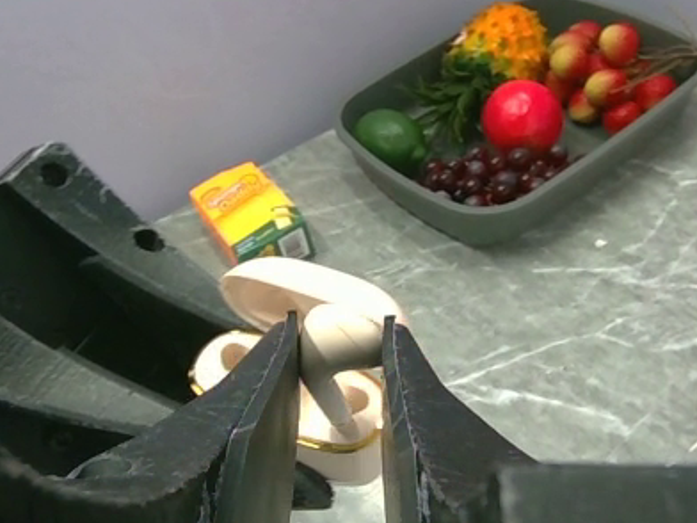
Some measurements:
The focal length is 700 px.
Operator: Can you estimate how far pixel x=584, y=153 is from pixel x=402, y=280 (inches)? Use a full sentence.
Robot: The Euclidean distance from pixel x=402, y=280 to pixel x=584, y=153 measures 8.5in.
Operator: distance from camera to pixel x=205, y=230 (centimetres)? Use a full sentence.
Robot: Relative to the camera, pixel x=205, y=230 sits at a depth of 72.9cm.
